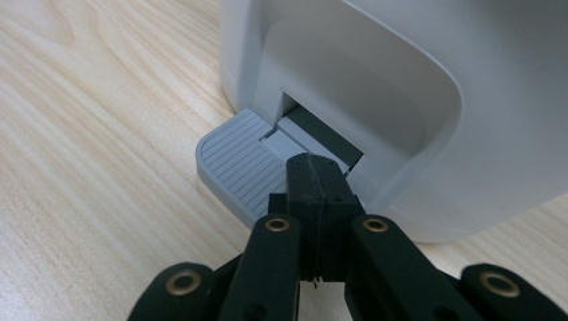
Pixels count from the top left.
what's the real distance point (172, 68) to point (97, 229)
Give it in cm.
9.4
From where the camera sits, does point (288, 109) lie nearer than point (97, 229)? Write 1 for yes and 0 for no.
0
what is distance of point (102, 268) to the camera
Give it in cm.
9.3
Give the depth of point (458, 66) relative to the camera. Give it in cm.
6.2
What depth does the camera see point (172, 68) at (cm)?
15.8
